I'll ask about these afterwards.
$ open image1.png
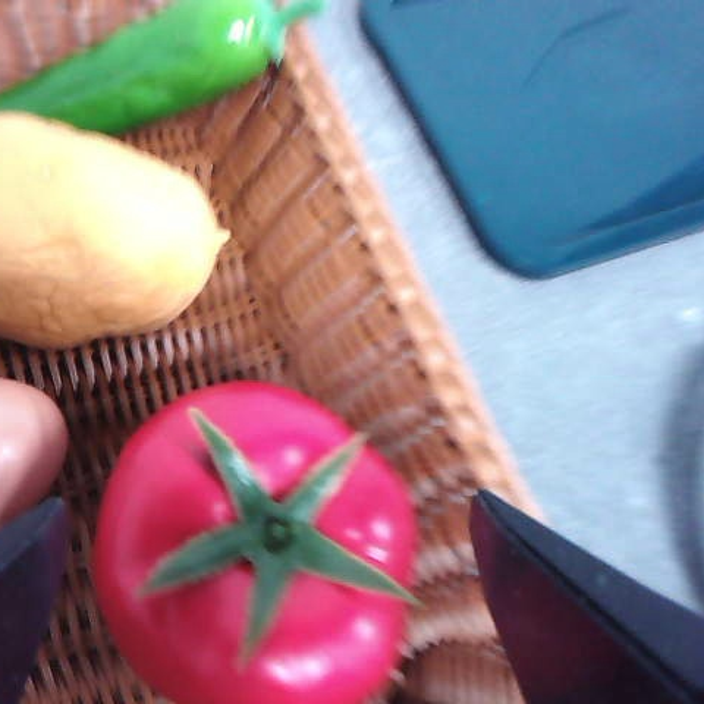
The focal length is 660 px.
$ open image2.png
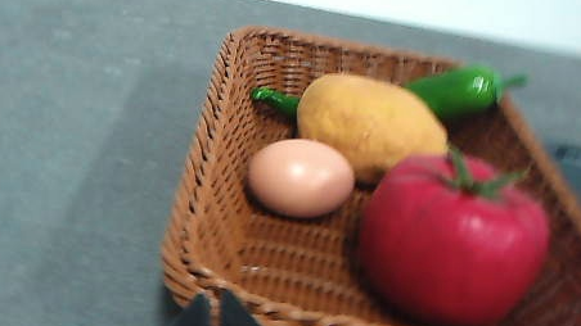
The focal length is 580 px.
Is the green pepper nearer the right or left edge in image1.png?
Left.
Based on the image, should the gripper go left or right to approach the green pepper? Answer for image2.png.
Right.
